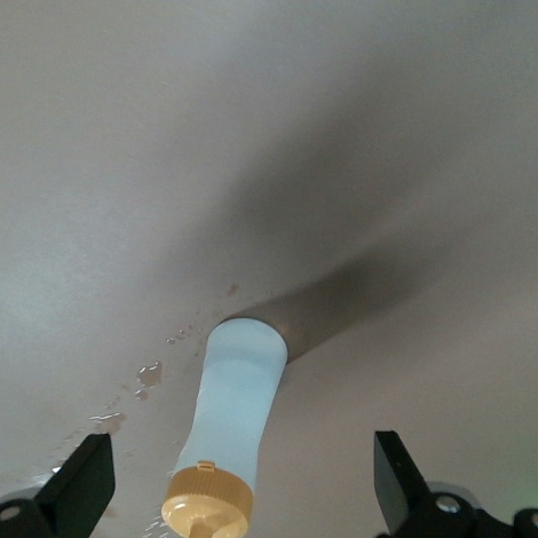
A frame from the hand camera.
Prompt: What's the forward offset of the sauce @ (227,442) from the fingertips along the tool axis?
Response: Close to 3.7in.

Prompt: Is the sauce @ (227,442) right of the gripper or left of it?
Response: I'd say left.

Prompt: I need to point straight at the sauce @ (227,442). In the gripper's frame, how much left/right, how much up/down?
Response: Move the gripper 0.6in to the left and 2.0in down.

